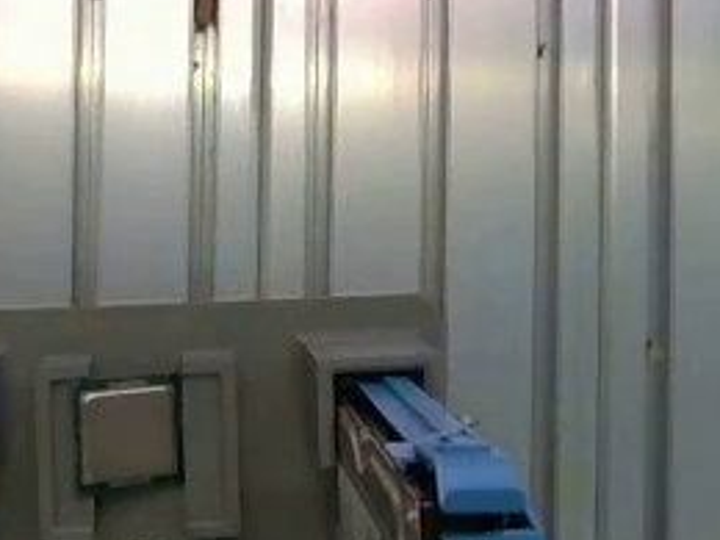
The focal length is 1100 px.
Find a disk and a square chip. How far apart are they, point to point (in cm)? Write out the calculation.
Disk: at (414, 510), depth ≈ 22.4 cm
Square chip: at (128, 433), depth ≈ 35.7 cm
Offset in the image plane ≈ 7.3 cm
Depth offset = 35.7 - 22.4 = 13.3 cm
Straight-line distance = √(offset in the image plane² + depth offset²) = √(7.3² + 13.3²) = 15.2 cm
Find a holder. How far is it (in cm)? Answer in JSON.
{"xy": [128, 353], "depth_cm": 36.6}
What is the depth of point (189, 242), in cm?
37.8
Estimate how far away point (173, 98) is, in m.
0.378
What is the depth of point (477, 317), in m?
0.379
